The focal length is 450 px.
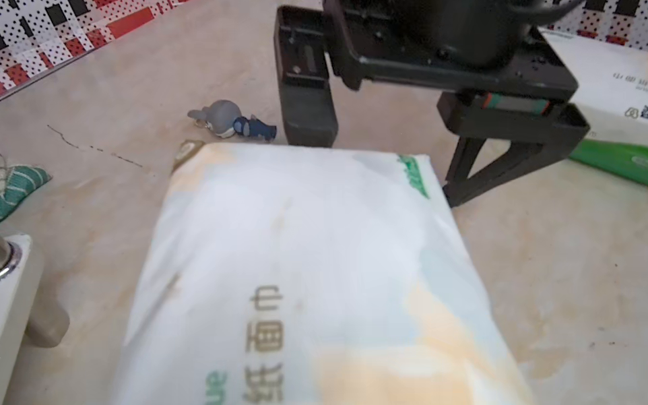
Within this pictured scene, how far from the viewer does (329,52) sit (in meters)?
0.199

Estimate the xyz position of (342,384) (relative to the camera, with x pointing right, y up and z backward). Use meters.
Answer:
(0.003, -0.028, -0.073)

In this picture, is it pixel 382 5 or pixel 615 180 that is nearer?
pixel 382 5

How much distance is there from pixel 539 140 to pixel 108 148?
37.8 centimetres

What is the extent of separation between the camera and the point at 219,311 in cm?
8.5

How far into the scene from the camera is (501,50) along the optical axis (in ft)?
0.576

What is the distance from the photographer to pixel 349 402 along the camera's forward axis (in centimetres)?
7.0

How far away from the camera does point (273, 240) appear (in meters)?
0.101

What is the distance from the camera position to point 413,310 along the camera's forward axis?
86 millimetres

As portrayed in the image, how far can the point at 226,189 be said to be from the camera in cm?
11.5

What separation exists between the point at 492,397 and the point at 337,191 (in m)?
0.060

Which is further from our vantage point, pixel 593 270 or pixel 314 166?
pixel 593 270

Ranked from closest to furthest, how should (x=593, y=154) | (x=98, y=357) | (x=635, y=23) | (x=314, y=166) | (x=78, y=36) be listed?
(x=314, y=166), (x=98, y=357), (x=593, y=154), (x=635, y=23), (x=78, y=36)

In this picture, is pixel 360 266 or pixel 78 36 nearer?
pixel 360 266

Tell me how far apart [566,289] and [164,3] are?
660 mm

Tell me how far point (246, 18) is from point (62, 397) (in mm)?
478

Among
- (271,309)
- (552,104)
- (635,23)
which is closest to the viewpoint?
(271,309)

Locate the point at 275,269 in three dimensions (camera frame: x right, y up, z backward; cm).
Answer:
(-1.0, -1.3, -9.3)

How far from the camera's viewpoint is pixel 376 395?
71 mm

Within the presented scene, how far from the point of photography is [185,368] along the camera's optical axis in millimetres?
75

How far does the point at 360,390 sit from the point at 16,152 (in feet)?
1.590

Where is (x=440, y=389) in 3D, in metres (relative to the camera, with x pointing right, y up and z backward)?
(0.019, -0.029, -0.073)

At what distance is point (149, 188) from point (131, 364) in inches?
13.02
